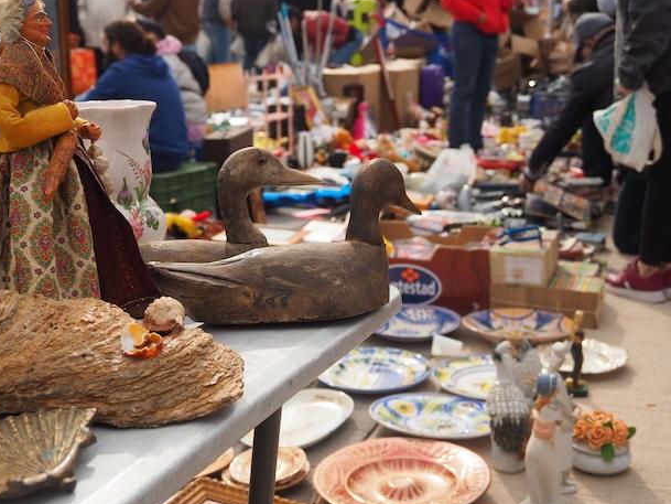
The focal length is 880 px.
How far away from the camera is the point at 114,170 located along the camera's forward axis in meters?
1.45

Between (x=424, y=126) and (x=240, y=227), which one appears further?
(x=424, y=126)

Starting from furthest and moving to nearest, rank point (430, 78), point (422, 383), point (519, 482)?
point (430, 78)
point (422, 383)
point (519, 482)

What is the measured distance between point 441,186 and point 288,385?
4.19 m

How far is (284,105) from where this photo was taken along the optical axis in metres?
6.15

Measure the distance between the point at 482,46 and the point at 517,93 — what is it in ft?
12.5

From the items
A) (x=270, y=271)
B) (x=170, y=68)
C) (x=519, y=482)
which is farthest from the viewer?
(x=170, y=68)

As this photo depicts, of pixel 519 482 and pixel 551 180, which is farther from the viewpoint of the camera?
pixel 551 180

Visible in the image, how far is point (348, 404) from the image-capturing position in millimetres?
2708

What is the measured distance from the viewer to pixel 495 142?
266 inches

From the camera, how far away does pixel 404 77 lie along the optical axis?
307 inches

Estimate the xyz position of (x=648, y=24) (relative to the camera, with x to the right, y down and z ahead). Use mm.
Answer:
(1191, -864, 3366)

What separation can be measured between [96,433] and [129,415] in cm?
4

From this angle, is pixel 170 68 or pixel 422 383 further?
pixel 170 68

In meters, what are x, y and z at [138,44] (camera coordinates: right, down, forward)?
(-0.97, -1.02, 4.36)

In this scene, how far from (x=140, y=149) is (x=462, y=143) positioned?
460cm

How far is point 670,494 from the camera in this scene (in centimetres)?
229

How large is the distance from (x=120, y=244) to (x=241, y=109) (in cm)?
539

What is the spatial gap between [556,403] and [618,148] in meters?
1.66

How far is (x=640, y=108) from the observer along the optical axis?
3431 mm

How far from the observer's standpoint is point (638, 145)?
3.41m

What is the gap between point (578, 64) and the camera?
5161 millimetres

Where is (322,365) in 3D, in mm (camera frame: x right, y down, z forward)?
(-18, 152, 1185)
